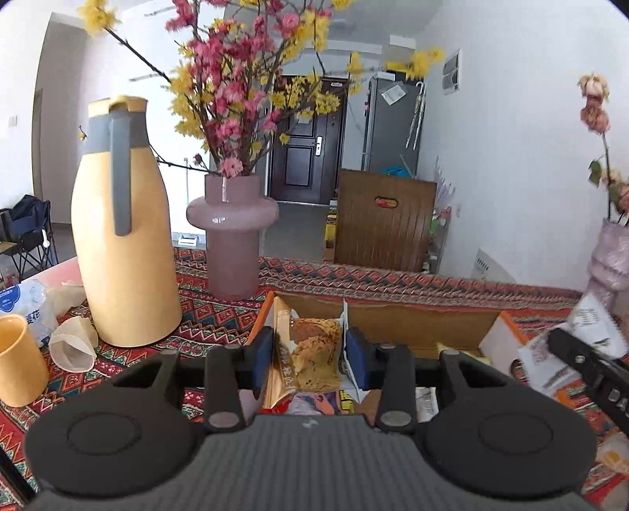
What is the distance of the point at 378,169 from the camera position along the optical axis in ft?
9.362

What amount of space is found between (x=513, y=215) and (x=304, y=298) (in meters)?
1.224

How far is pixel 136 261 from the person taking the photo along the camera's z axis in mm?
294

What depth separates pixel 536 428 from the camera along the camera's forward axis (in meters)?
0.043

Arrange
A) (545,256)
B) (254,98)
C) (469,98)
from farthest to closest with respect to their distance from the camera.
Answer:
(469,98) → (545,256) → (254,98)

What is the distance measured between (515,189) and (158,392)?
57.48 inches

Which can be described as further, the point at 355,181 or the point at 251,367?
the point at 355,181

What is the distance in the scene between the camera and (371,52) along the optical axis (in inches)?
132.23

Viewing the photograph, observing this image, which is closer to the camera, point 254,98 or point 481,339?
point 254,98

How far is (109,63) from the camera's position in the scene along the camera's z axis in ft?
6.704

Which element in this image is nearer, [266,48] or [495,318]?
[266,48]

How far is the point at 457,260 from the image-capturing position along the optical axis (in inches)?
66.82

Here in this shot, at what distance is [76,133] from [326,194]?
12.348 feet

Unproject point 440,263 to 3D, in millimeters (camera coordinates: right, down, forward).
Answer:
(937, 8, 1995)

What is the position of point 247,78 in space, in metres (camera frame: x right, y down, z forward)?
(-0.074, -0.213, 0.287)

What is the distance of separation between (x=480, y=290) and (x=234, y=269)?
51.3cm

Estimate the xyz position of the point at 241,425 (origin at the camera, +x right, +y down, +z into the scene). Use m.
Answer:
(-0.015, 0.036, 0.057)

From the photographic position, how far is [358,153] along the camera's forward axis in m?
4.274

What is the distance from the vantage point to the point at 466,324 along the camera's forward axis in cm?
36.0

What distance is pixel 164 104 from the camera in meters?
2.195

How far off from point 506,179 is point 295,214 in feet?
10.270

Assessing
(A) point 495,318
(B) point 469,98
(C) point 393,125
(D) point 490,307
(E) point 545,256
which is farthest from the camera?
(C) point 393,125

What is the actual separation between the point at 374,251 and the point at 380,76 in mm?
2298
